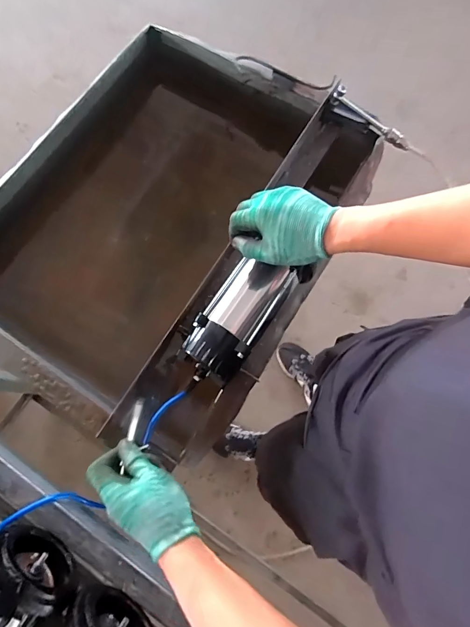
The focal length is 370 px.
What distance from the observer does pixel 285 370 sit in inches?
53.73

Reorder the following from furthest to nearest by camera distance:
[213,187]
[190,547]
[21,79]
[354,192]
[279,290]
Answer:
[21,79] > [213,187] > [354,192] > [279,290] > [190,547]

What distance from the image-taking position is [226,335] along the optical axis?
1.693 ft

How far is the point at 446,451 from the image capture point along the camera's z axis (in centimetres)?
26.7

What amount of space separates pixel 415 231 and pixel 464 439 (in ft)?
0.73

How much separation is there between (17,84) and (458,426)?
228.6 cm

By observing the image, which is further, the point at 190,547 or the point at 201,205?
the point at 201,205

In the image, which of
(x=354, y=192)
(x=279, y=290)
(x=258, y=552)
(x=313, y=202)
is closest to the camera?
(x=313, y=202)

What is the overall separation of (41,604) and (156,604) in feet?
0.53

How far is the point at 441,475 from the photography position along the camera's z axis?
0.26 meters

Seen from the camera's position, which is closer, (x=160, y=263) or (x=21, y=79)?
(x=160, y=263)

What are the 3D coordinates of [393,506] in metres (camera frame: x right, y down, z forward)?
(0.110, 0.136, 0.284)

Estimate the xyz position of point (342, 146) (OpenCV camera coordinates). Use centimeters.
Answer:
(23.6, -37.7, 83.6)

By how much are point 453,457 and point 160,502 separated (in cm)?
29.0

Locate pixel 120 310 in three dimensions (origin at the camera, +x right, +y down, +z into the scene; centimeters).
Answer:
(-27.3, -1.0, 84.0)

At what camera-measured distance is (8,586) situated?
40.4 centimetres

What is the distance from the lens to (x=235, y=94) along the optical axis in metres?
0.82

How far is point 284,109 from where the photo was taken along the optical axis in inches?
30.77

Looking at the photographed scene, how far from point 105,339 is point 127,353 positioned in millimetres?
69

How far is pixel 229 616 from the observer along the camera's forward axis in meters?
0.34

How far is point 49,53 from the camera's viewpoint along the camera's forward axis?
1.74m

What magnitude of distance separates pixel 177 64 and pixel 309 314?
3.231 feet

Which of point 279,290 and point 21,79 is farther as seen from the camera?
point 21,79
